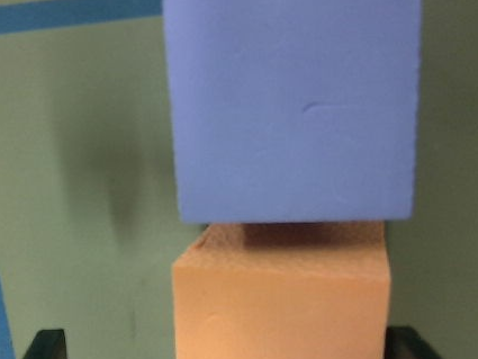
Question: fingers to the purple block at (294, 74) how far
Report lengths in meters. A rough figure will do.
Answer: 0.08 meters

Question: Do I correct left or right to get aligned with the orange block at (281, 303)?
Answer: right

